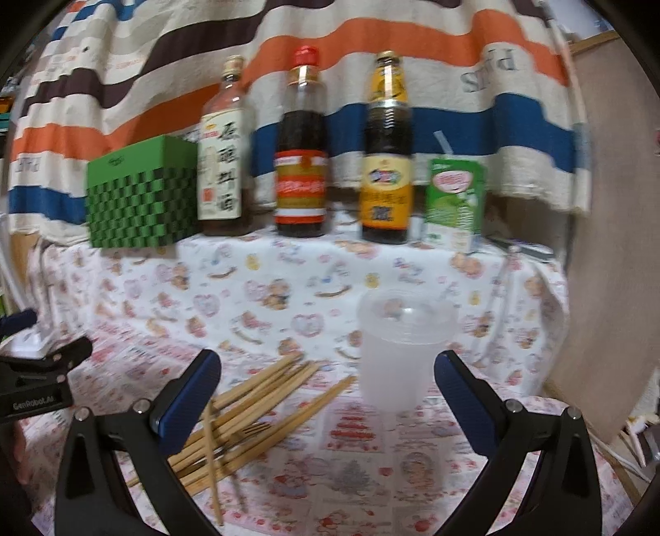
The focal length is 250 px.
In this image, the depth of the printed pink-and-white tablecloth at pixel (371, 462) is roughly 16.1 centimeters.
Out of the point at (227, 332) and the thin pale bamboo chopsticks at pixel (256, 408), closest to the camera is the thin pale bamboo chopsticks at pixel (256, 408).
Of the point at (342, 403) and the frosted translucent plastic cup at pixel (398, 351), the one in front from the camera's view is the frosted translucent plastic cup at pixel (398, 351).
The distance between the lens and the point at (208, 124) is 24.5 centimeters.
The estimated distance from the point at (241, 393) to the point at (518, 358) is 38.5 centimeters.
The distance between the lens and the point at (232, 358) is 29.2 centimeters.
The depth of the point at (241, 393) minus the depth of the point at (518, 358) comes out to -5.8 centimeters.
